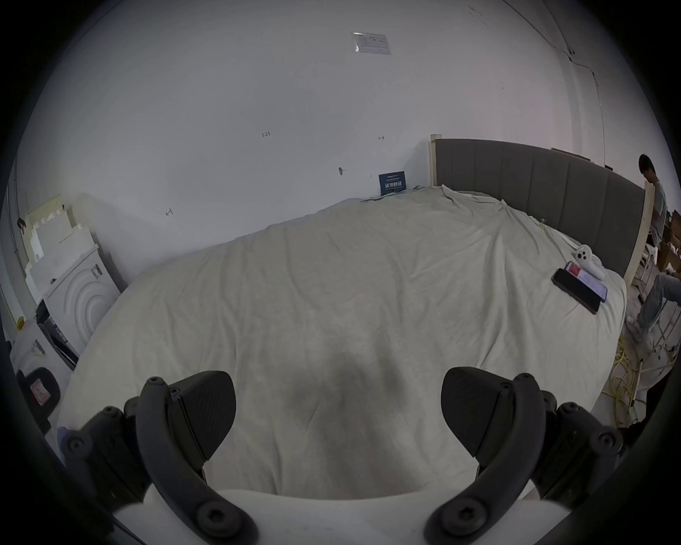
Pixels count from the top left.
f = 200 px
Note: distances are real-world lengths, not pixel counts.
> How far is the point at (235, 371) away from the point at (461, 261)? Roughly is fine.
I'd say 21 inches.
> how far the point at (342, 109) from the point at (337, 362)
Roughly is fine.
Best guess: 45 inches.
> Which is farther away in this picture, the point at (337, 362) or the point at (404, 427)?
The farther one is the point at (337, 362).
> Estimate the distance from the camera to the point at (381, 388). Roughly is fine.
10 inches.
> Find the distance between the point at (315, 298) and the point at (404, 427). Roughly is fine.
Approximately 12 inches.
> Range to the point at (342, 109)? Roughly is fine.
The point at (342, 109) sits about 33 inches away.
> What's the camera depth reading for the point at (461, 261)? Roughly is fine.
It's 17 inches away.
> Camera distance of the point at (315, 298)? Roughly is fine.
Maybe 17 inches.
